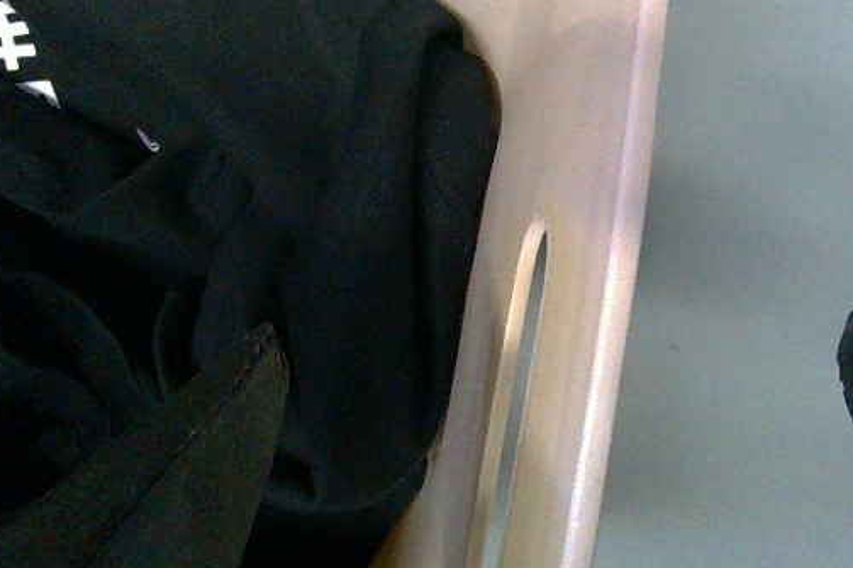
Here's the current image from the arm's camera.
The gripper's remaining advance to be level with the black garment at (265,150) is 10.9 centimeters.
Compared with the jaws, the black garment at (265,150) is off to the left.
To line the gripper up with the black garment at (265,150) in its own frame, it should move 7.8 centimeters to the left and 2.5 centimeters down.
